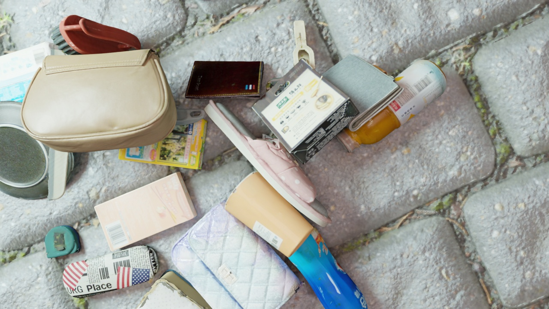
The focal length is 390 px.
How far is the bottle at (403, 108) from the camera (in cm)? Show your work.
Endpoints: (344, 146), (440, 67)
Physical size ~ 20.0 cm
Size in pixels = sqrt((440 - 344)**2 + (146 - 67)**2) = 124 px
Depth = focal length * physical size / size in pixels = 390 * 20.0 / 124 = 62.9 cm
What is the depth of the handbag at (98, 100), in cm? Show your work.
Endpoints: (20, 112), (174, 102)
Physical size ~ 22.8 cm
Size in pixels = sqrt((174 - 20)**2 + (112 - 102)**2) = 154 px
Depth = focal length * physical size / size in pixels = 390 * 22.8 / 154 = 57.7 cm
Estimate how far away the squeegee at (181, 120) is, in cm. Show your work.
Endpoints: (159, 62), (52, 192)
Physical size ~ 27.6 cm
Size in pixels = sqrt((159 - 52)**2 + (192 - 62)**2) = 168 px
Depth = focal length * physical size / size in pixels = 390 * 27.6 / 168 = 64.1 cm
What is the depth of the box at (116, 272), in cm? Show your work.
Endpoints: (63, 284), (157, 259)
Physical size ~ 16.7 cm
Size in pixels = sqrt((157 - 63)**2 + (284 - 259)**2) = 97 px
Depth = focal length * physical size / size in pixels = 390 * 16.7 / 97 = 67.1 cm
